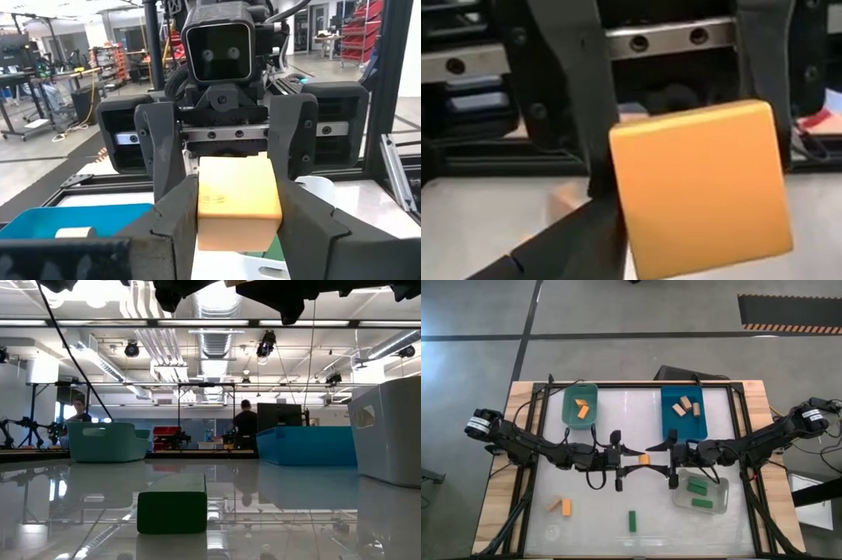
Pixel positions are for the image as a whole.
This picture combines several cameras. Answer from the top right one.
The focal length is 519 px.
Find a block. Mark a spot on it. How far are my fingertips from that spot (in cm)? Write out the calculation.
Where the fingertips would meet: pixel (754, 216), depth ≈ 10.9 cm
Block: pixel (701, 187), depth ≈ 9.3 cm
Ahead = object depth - fingertip depth = 9.3 - 10.9 = -1.6 cm
Right of the fingertips ≈ -1.1 cm
Down from the fingertips ≈ -0.8 cm
Distance = √(ahead² + right² + down²) = √((-1.6)² + (-1.1)² + (-0.8)²) = 2.1 cm
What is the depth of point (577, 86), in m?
0.117
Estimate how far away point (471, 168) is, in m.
0.592
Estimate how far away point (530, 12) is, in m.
0.148
